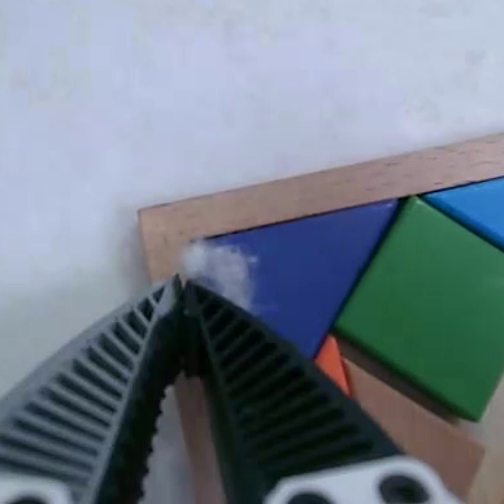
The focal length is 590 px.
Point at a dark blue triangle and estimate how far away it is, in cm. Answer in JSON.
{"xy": [313, 263], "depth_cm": 12.6}
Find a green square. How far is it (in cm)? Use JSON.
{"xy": [444, 303], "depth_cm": 12.6}
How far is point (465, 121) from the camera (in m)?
0.145
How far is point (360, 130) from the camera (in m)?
0.143
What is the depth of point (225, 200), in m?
0.127
